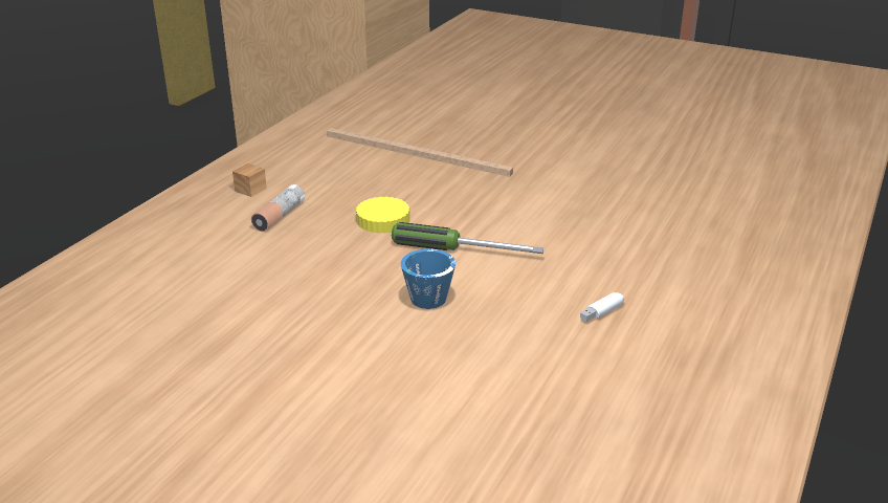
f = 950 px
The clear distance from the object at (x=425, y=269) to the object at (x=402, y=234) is 0.059 meters.
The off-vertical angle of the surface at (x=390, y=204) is 90°.
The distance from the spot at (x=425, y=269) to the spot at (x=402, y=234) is 0.078 meters.
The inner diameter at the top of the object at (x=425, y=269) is 0.040 meters.
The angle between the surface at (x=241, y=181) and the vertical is 0°.
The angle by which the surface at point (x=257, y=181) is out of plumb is 0°.
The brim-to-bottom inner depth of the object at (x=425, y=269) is 0.034 meters.
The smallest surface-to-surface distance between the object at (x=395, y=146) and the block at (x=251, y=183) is 0.146 meters.
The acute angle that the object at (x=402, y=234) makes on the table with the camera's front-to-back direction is 76°.
